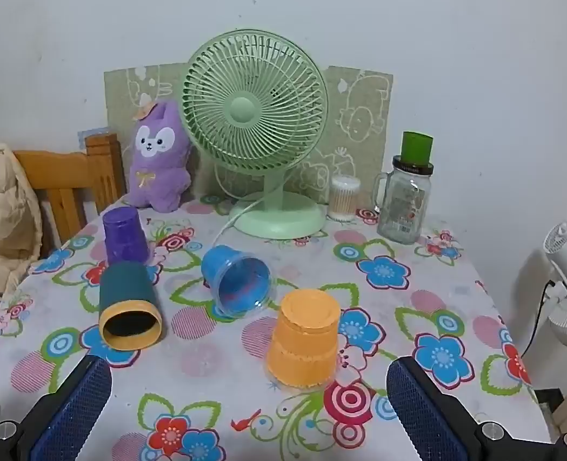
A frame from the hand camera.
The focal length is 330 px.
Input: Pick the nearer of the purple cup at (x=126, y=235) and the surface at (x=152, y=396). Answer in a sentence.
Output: Checking the purple cup at (x=126, y=235) against the surface at (x=152, y=396), the one with less depth is the surface at (x=152, y=396).
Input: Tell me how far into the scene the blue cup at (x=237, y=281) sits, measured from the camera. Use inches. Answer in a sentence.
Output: From the viewpoint of this photo, the blue cup at (x=237, y=281) is 16.2 inches away.
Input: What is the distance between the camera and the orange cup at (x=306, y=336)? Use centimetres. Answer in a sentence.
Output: The orange cup at (x=306, y=336) appears at a camera distance of 26.2 centimetres.
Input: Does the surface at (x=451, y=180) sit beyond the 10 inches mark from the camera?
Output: yes
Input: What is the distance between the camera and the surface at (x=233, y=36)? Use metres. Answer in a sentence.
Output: The estimated depth of the surface at (x=233, y=36) from the camera is 0.394 metres.
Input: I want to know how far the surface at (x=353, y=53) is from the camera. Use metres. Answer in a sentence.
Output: Seen from the camera, the surface at (x=353, y=53) lies at a depth of 0.561 metres.
